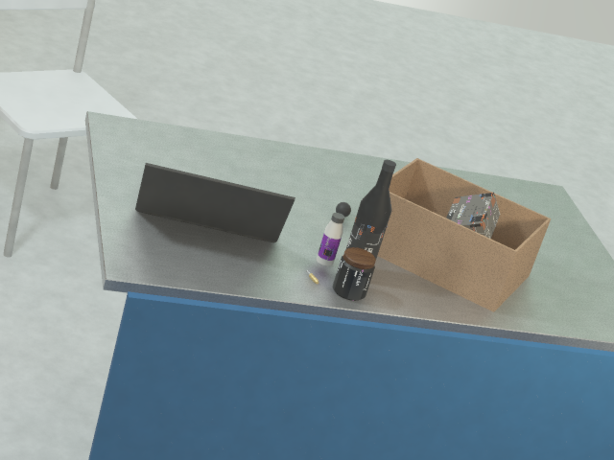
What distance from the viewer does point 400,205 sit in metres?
3.48

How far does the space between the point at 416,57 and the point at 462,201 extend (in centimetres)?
387.3

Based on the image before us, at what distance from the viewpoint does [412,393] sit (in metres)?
3.00

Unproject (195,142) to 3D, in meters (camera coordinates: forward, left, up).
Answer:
(3.862, 0.299, 0.235)

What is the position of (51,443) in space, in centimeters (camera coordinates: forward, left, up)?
(389.6, 69.0, -57.6)

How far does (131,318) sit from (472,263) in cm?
99.1

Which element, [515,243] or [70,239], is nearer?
[515,243]

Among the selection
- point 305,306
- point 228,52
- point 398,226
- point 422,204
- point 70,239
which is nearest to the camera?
point 305,306

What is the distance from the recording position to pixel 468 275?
11.347 feet

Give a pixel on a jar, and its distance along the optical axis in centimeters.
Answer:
(354,274), 329.2 centimeters

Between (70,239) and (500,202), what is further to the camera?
(70,239)

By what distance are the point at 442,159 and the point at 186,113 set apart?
1141mm

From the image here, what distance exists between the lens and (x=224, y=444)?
9.762 ft

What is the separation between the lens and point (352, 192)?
3.84 metres

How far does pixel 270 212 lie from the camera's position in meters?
3.35

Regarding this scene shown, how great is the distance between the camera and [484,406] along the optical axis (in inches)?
120.05

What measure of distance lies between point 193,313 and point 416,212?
33.50 inches

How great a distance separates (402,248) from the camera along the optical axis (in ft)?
11.54
